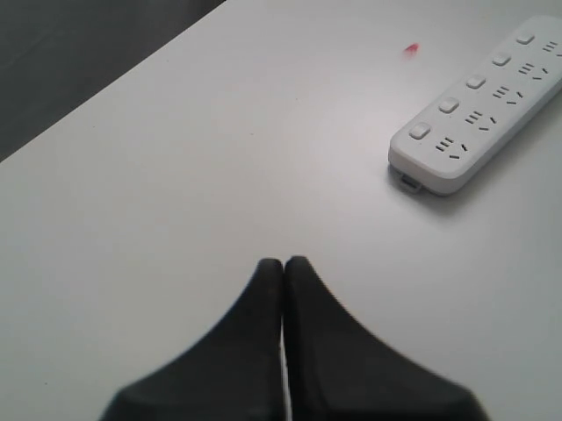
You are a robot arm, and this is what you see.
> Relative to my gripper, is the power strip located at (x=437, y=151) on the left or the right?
Right.
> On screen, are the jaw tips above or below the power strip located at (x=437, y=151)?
Below.
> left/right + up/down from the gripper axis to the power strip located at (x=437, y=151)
Right: 13.3 cm; down: 2.6 cm.
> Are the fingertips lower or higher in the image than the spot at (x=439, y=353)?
Higher.
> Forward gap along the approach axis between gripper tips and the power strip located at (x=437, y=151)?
Approximately 25.8 cm.
